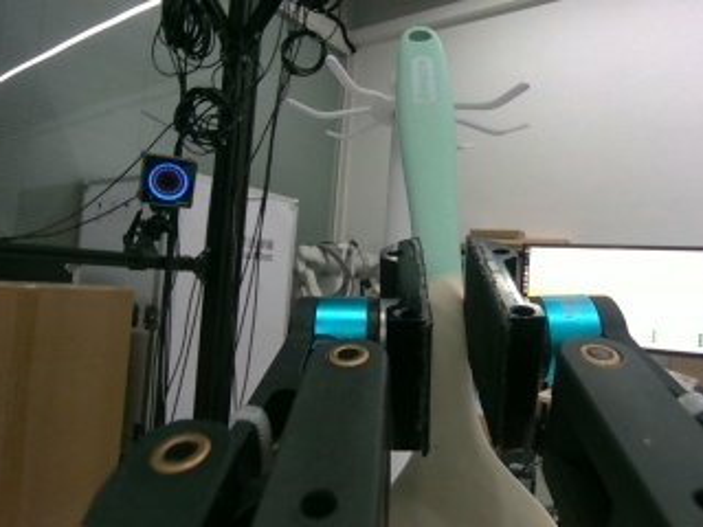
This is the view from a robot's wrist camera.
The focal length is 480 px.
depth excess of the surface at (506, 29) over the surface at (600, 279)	1.61m
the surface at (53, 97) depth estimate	2.61m
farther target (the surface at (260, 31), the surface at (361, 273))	The surface at (361, 273)
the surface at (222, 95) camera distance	1.34m
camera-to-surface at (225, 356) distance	1.43m
